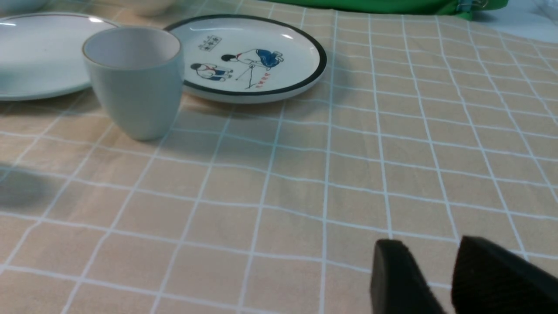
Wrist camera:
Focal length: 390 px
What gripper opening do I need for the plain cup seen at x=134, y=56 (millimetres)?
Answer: About 69 millimetres, judging by the image.
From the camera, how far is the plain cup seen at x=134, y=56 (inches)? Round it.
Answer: The plain cup seen at x=134, y=56 sits about 13 inches away.
